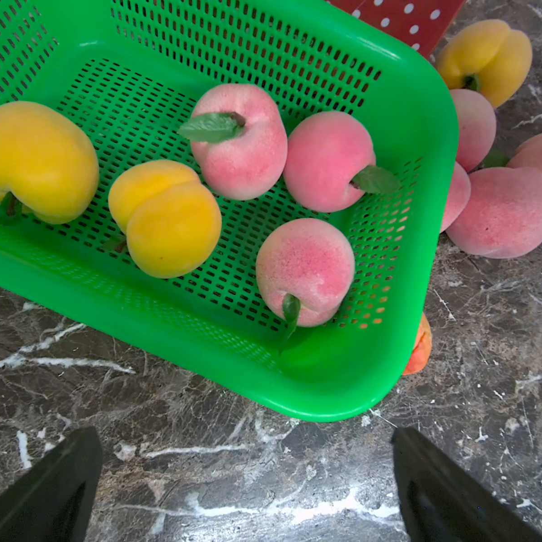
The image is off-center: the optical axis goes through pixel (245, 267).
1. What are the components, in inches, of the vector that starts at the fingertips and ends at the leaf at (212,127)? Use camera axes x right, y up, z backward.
(-0.9, 5.8, -4.8)
